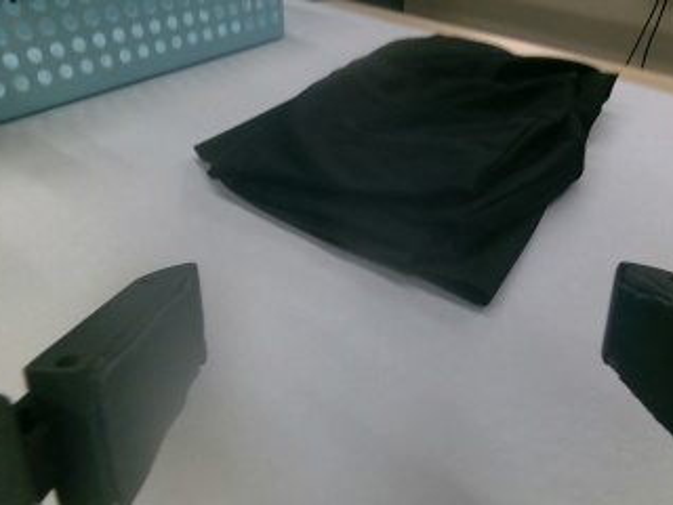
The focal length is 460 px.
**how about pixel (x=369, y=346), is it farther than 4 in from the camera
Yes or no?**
yes

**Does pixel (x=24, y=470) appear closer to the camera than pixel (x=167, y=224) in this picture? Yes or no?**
yes

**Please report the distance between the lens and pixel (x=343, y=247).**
approx. 8.5 in

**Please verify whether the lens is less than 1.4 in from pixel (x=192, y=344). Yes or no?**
no

